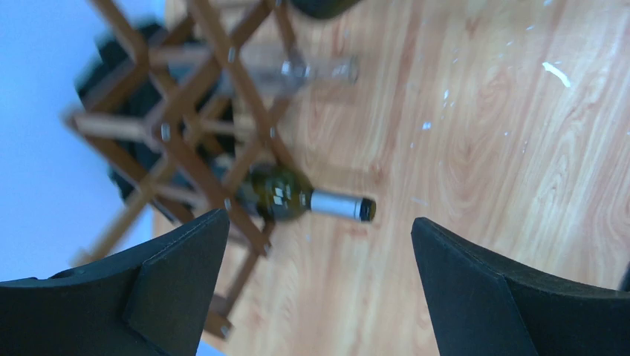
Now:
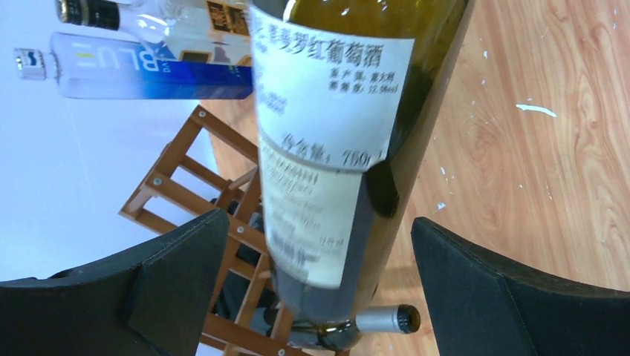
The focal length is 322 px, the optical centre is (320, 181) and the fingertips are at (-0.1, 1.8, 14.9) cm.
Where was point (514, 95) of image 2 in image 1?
[548, 52]
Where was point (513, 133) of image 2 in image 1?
[526, 86]
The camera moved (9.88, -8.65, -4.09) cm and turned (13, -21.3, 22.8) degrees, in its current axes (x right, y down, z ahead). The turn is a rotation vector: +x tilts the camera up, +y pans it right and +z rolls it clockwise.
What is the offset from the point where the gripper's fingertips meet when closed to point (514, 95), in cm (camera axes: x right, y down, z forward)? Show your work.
In image 1: (548, 52)
Lens distortion: small
Corrected for the turn = (548, 52) rotated by (-13, 21.3, -22.8) degrees = (667, -24)
Disparity in x = 667 - 514 = 153 px
Pixels from centre = 667 - 320 = 347 px
Depth = (focal length · move right - pixels from centre · move ahead) / disparity = (322 · 9.88 - 347 · (-4.09)) / 153 = (3181.36 - (-1419.23)) / 153 = 4600.59 / 153 = 30.1 cm
Right of the camera ≈ 18.4 cm
Down from the camera ≈ -8.2 cm
Offset = (right, down, depth) - fingertips = (18.4, -8.2, 30.1) - (-0.1, 1.8, 14.9) = (18.5, -10.0, 15.2) cm
Would the fingertips close on that exact spot? no
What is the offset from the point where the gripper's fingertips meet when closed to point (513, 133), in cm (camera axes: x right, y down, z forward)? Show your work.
In image 1: (526, 86)
Lens distortion: small
Corrected for the turn = (526, 86) rotated by (-13, 21.3, -22.8) degrees = (661, 24)
Disparity in x = 661 - 513 = 148 px
Pixels from centre = 661 - 320 = 341 px
Depth = (focal length · move right - pixels from centre · move ahead) / disparity = (322 · 9.88 - 341 · (-4.09)) / 148 = (3181.36 - (-1394.69)) / 148 = 4576.05 / 148 = 30.9 cm
Right of the camera ≈ 18.8 cm
Down from the camera ≈ -4.6 cm
Offset = (right, down, depth) - fingertips = (18.8, -4.6, 30.9) - (-0.1, 1.8, 14.9) = (18.9, -6.4, 16.0) cm
Would the fingertips close on that exact spot? no
